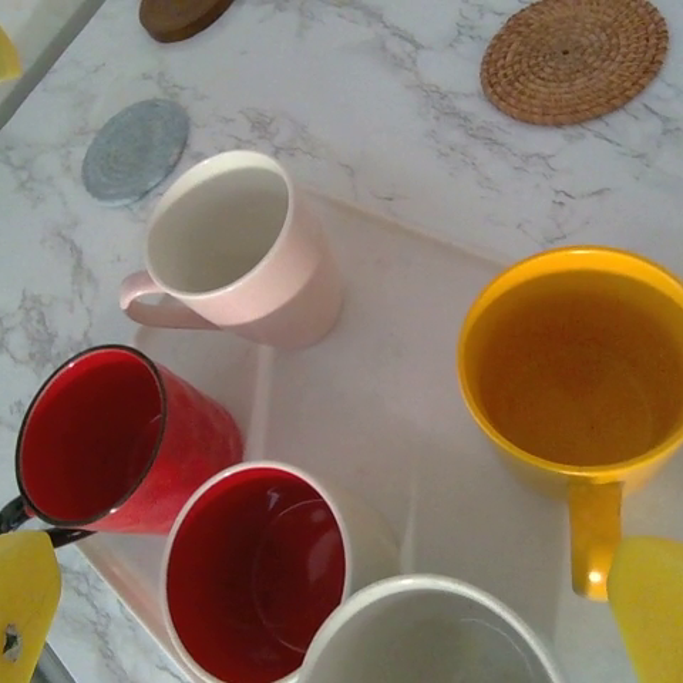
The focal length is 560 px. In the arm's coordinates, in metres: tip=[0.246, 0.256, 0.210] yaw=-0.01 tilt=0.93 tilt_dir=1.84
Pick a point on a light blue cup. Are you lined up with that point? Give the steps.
Light blue cup: pixel (430, 635)
Going straight down, the gripper lands at: (439, 585)
Error right in the picture ≈ -0.023 m
Error up in the picture ≈ -0.016 m
Picture right, in the arm's axes = (cos(yaw), sin(yaw)) = (cos(-0.01), sin(-0.01)) = (1.000, -0.010)
Picture up, in the arm's axes = (-sin(yaw), cos(yaw)) = (0.010, 1.000)
Move = error right × picture right + error up × picture up = -0.023 × (1.000, -0.010) + (-0.016) × (0.010, 1.000) = (-0.023, -0.016) m
Target = tip + move = (0.246, 0.256) + (-0.023, -0.016) = (0.223, 0.240) m
Distance to move = √((-0.023)² + (-0.016)²) = 0.028 m
Lined up (within 0.02 m)? 0.028 ≥ 0.02, so no
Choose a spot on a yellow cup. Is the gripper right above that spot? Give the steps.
Yellow cup: pixel (586, 363)
Going straight down, the gripper lands at: (439, 585)
Error right in the picture ≈ 0.062 m
Error up in the picture ≈ 0.102 m
Picture right, in the arm's axes = (cos(yaw), sin(yaw)) = (cos(-0.01), sin(-0.01)) = (1.000, -0.010)
Picture up, in the arm's axes = (-sin(yaw), cos(yaw)) = (0.010, 1.000)
Move = error right × picture right + error up × picture up = 0.062 × (1.000, -0.010) + 0.102 × (0.010, 1.000) = (0.063, 0.101) m
Target = tip + move = (0.246, 0.256) + (0.063, 0.101) = (0.309, 0.357) m
Distance to move = √(0.063² + 0.101²) = 0.119 m
Lined up (within 0.02 m)? 0.119 ≥ 0.02, so no
